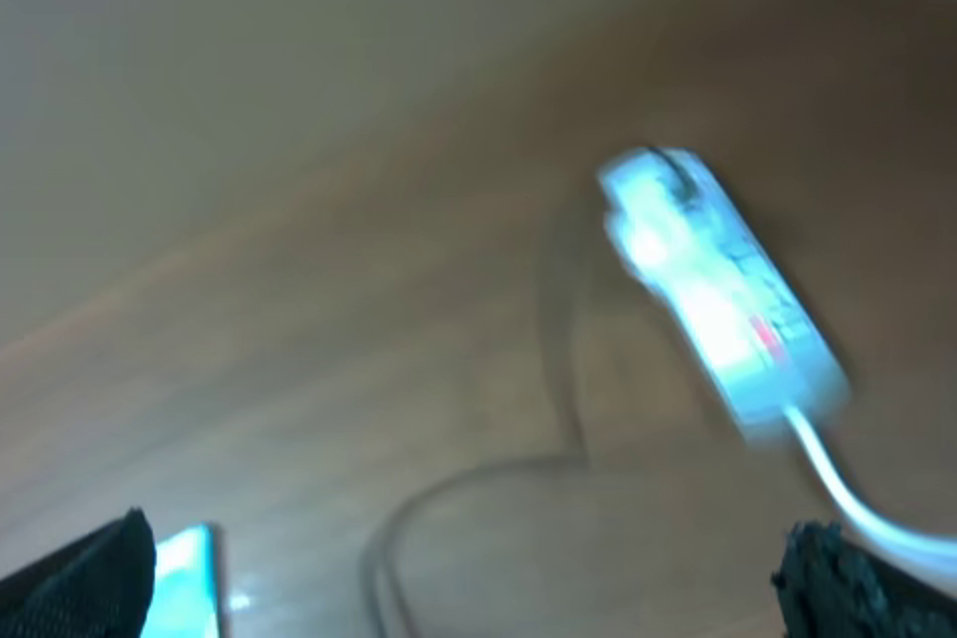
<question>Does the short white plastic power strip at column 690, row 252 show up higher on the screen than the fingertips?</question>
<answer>yes</answer>
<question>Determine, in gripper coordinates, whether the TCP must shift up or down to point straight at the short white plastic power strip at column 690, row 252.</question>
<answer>down</answer>
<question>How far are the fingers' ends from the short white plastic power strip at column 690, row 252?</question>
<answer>0.345 m</answer>
